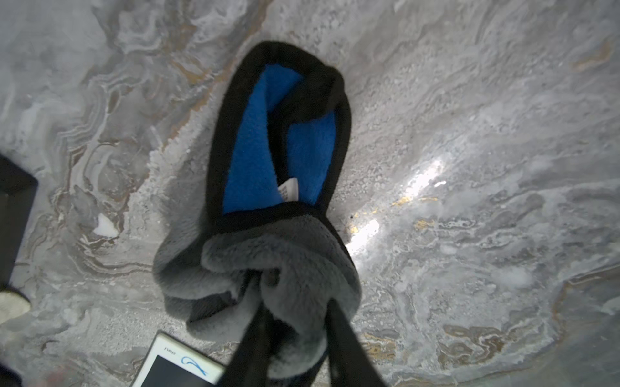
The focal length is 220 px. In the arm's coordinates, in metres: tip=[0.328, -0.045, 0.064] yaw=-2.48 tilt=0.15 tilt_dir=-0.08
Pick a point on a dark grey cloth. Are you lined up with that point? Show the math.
Dark grey cloth: at (244, 269)
Going straight down, the gripper lands at: (305, 315)
Gap right in the picture ≈ -0.026 m
Gap up in the picture ≈ 0.018 m
Picture right, in the arm's axes = (cos(yaw), sin(yaw)) = (cos(-2.48), sin(-2.48)) = (-0.789, -0.614)
Picture up, in the arm's axes = (-sin(yaw), cos(yaw)) = (0.614, -0.789)
Move = gap right × picture right + gap up × picture up = -0.026 × (-0.789, -0.614) + 0.018 × (0.614, -0.789) = (0.032, 0.002) m
Target = tip + move = (0.328, -0.045) + (0.032, 0.002) = (0.360, -0.043) m
Length of the move = √(0.032² + 0.002²) = 0.032 m
Lined up (within 0.02 m)? 0.032 ≥ 0.02, so no
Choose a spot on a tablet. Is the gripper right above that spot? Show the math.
Tablet: at (173, 366)
Going straight down, the gripper lands at: (305, 315)
Gap right in the picture ≈ -0.143 m
Gap up in the picture ≈ -0.160 m
Picture right, in the arm's axes = (cos(yaw), sin(yaw)) = (cos(-2.48), sin(-2.48)) = (-0.789, -0.614)
Picture up, in the arm's axes = (-sin(yaw), cos(yaw)) = (0.614, -0.789)
Move = gap right × picture right + gap up × picture up = -0.143 × (-0.789, -0.614) + (-0.160) × (0.614, -0.789) = (0.015, 0.214) m
Target = tip + move = (0.328, -0.045) + (0.015, 0.214) = (0.343, 0.169) m
Length of the move = √(0.015² + 0.214²) = 0.215 m
Lined up (within 0.02 m)? 0.215 ≥ 0.02, so no
